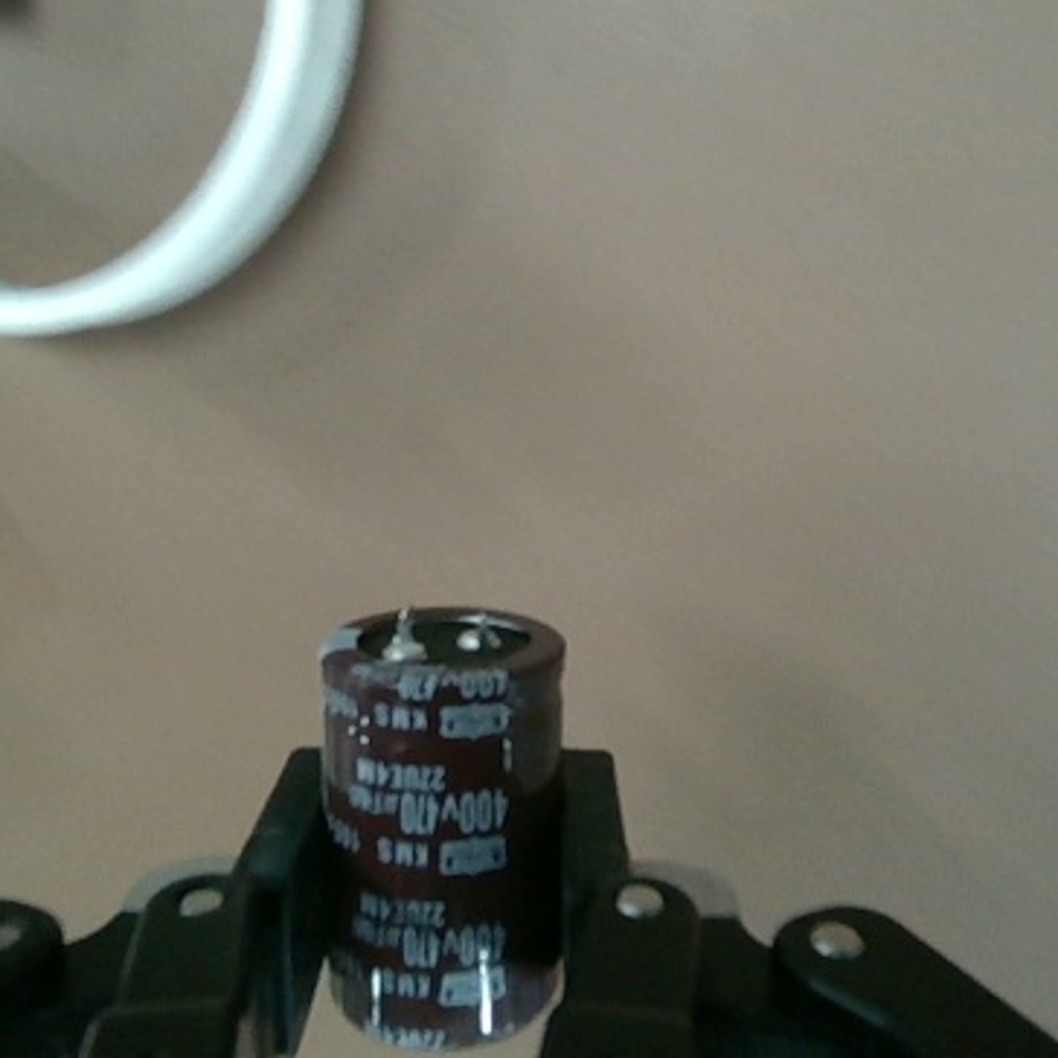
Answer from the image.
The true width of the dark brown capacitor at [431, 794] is 2.7 centimetres.
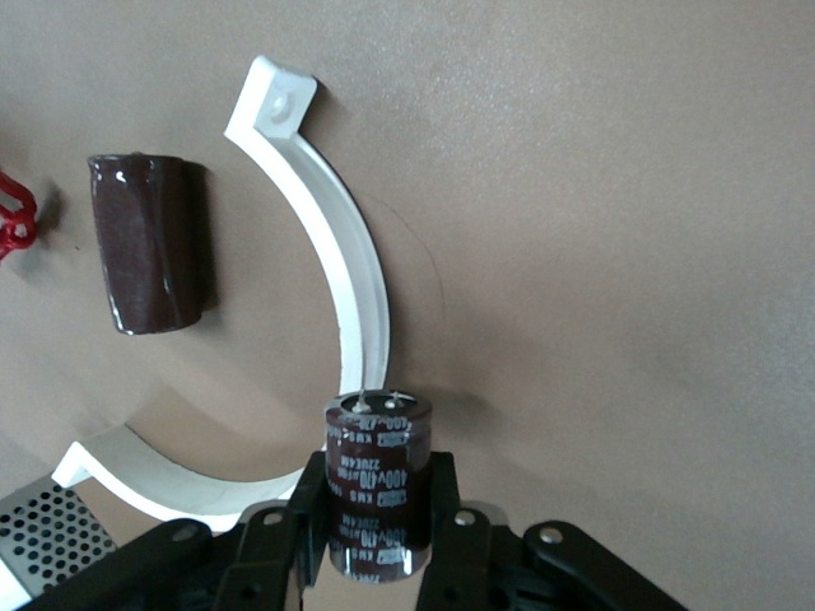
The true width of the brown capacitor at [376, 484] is 2.7 centimetres.
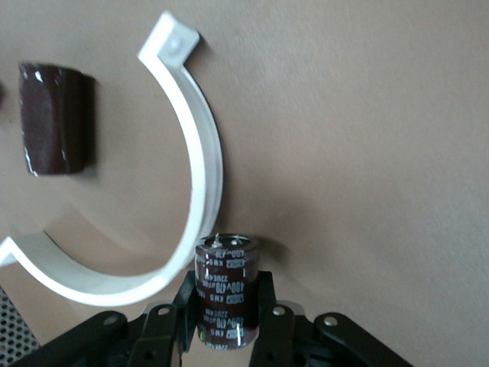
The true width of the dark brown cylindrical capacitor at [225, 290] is 2.7 centimetres.
